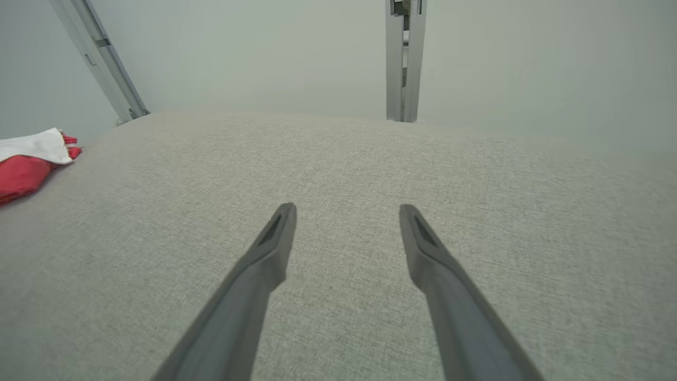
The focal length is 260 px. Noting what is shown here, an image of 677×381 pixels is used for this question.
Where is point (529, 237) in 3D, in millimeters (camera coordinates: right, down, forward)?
(135, 35, 180)

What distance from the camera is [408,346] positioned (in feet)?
0.453

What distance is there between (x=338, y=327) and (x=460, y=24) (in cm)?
58.1

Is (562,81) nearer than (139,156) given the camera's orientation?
No

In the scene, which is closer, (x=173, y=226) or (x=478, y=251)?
(x=478, y=251)

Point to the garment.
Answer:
[29, 164]

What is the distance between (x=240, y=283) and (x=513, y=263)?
171 millimetres

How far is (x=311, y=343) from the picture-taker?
0.479ft

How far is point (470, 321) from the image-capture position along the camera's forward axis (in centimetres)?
6.1

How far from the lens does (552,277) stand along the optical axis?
15.6cm

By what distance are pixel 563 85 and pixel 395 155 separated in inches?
18.12

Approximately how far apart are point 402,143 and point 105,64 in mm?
1073

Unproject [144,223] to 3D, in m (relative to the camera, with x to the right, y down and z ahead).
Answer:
(-0.181, 0.033, 0.243)

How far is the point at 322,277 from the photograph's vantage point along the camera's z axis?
0.175m

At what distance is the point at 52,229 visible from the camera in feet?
0.844

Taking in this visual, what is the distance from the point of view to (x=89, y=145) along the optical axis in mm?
432

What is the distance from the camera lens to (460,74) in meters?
0.551

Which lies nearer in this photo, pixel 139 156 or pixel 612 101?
pixel 139 156
